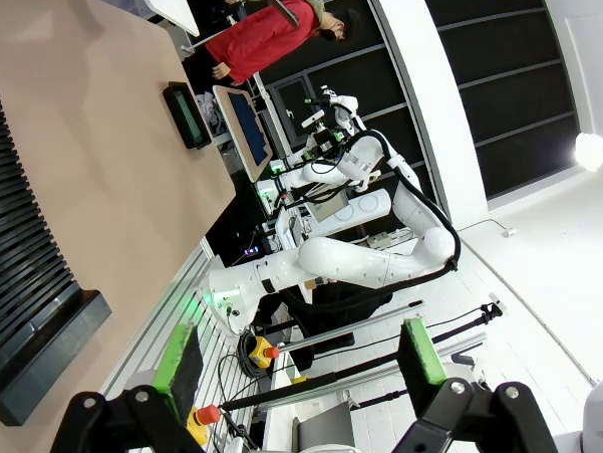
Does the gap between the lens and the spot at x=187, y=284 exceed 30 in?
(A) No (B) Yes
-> B
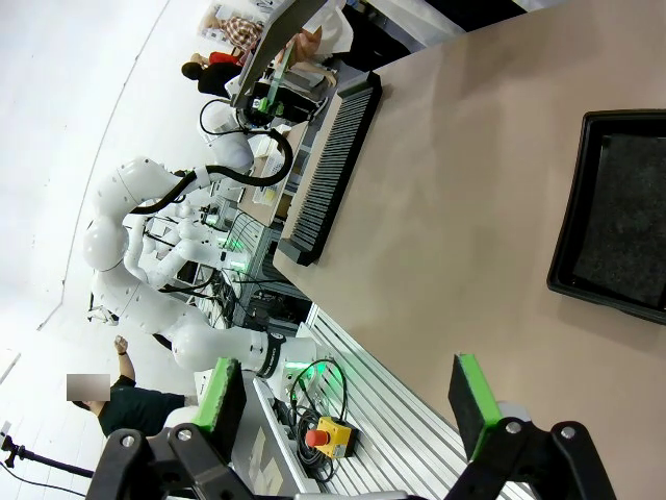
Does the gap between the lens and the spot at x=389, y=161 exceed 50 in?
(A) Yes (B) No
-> B
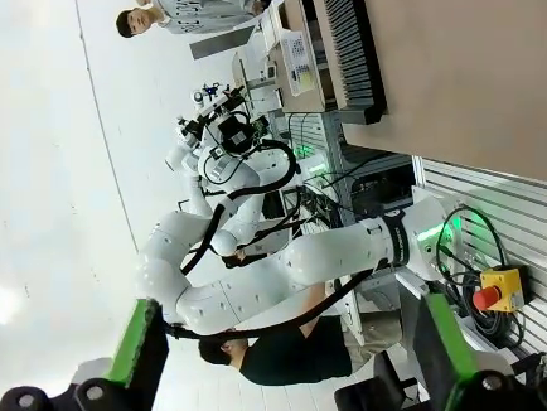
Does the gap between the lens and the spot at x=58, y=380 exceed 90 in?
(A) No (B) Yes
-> B
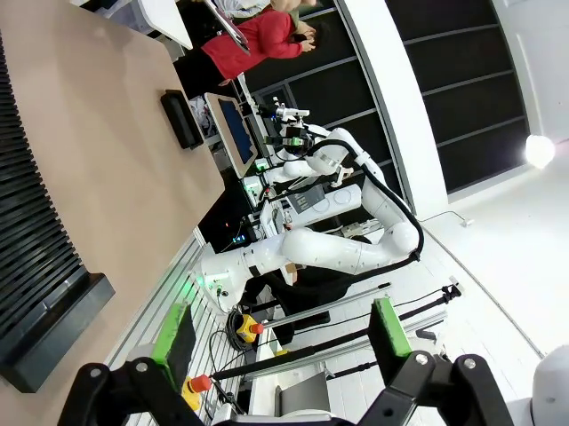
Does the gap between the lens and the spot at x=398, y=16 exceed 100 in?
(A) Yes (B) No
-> A
